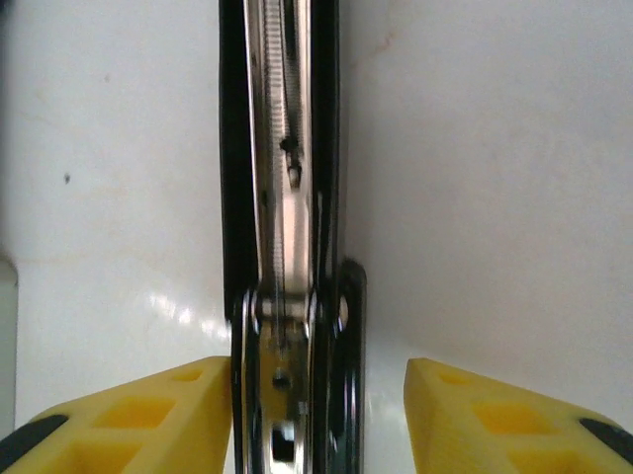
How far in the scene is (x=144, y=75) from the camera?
10.3cm

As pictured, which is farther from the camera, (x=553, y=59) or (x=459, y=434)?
(x=553, y=59)

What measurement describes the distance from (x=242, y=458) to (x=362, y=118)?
0.290 ft

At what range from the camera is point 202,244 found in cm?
10.9

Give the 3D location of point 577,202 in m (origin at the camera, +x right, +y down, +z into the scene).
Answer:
(0.061, -0.008, 0.089)

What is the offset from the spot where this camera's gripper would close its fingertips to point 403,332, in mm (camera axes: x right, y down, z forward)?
(22, -8, 9)

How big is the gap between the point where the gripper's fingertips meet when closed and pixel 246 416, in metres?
0.020

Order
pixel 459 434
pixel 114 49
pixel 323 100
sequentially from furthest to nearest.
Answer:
pixel 114 49
pixel 323 100
pixel 459 434

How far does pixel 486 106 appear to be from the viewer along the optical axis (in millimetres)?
89

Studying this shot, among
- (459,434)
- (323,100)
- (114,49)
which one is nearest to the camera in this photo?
(459,434)

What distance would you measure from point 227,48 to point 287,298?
55mm

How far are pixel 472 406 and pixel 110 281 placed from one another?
0.341 feet

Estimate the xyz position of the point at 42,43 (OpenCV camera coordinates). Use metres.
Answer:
(-0.076, -0.054, 0.107)

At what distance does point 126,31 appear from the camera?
0.102m

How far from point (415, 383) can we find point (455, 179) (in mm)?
48

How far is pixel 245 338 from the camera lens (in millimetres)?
89

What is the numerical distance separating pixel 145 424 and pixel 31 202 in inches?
3.35

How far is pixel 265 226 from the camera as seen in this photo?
85 millimetres

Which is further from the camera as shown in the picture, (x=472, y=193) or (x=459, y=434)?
(x=472, y=193)

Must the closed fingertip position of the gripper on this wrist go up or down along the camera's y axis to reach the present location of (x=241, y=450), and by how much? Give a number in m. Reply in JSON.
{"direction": "down", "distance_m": 0.019}

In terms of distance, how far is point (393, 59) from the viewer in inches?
3.57

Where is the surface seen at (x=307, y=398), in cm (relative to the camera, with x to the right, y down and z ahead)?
(-0.2, 3.8, 9.1)

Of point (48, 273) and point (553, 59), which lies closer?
point (553, 59)

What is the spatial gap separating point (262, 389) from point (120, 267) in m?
0.059

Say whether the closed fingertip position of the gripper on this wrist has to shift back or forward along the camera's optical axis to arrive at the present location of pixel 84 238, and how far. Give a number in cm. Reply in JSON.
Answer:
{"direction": "forward", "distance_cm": 2.2}

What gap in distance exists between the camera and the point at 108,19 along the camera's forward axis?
0.102m

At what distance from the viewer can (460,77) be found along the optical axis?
8.9 cm
